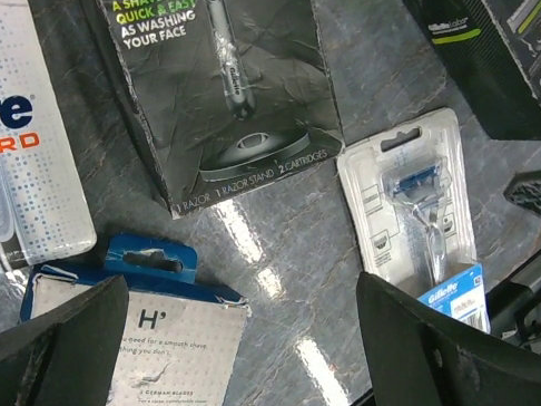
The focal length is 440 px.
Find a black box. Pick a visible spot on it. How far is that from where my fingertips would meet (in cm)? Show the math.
Where the fingertips would meet: pixel (240, 284), depth ≈ 14.9 cm
Black box: pixel (210, 45), depth ≈ 19.4 cm
Ahead = object depth − fingertip depth = 19.4 − 14.9 = 4.5 cm
Right of the fingertips ≈ -1.4 cm
Down from the fingertips ≈ -10.1 cm
Distance = √(ahead² + right² + down²) = √(4.5² + (-1.4)² + (-10.1)²) = 11.1 cm
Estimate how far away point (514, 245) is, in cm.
37.2
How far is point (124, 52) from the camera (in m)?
0.181
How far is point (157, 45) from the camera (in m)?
0.186
